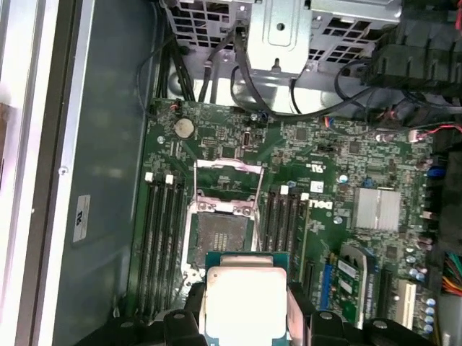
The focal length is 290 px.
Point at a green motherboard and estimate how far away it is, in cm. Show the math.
Location: (312, 191)
Edges: (137, 207), (419, 235)
Size in pixels = sqrt((419 - 137)^2 + (235 - 207)^2) = 283 px
Actual size ≈ 30.0 cm
Depth = focal length * actual size / size in pixels = 290 * 30.0 / 283 = 30.7 cm
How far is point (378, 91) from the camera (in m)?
0.294
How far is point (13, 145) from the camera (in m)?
0.321
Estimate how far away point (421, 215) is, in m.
0.303
